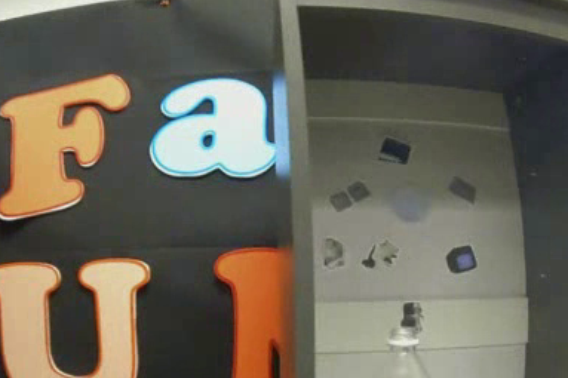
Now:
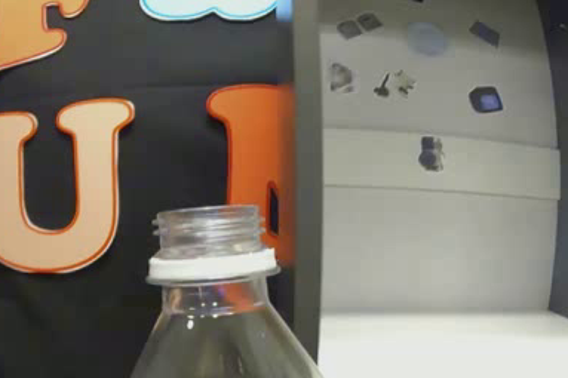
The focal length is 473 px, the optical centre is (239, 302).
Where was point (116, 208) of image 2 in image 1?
[135, 361]
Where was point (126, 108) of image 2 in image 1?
[142, 270]
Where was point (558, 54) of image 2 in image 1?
[528, 201]
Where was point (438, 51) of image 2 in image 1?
[419, 214]
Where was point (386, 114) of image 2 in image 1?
[372, 284]
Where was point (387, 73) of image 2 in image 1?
[374, 244]
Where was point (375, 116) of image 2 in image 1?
[363, 286]
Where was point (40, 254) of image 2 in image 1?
out of view
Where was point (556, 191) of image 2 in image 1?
[525, 336]
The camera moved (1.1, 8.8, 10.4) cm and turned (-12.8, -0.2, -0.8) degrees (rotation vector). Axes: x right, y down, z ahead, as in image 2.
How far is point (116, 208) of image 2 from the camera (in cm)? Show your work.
In image 1: (135, 361)
Lens distortion: too large to triangulate
Depth by eye ≈ 69.6 cm
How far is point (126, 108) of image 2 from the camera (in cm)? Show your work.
In image 1: (142, 270)
Lens distortion: too large to triangulate
Depth by eye ≈ 66.1 cm
